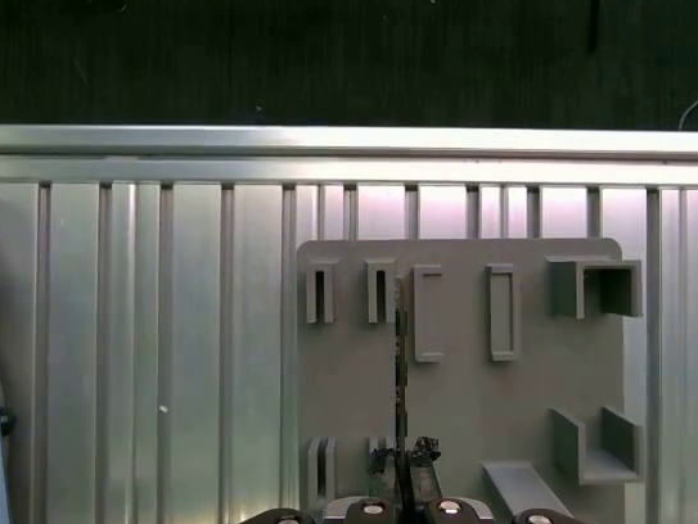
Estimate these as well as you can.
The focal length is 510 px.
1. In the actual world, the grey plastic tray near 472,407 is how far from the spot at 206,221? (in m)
0.207 meters
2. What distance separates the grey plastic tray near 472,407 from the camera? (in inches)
12.6 inches
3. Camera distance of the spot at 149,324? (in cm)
33.2 centimeters
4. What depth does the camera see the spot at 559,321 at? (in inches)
12.6 inches
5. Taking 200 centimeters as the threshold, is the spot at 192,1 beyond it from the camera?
No
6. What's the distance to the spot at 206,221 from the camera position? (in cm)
33.1 centimeters
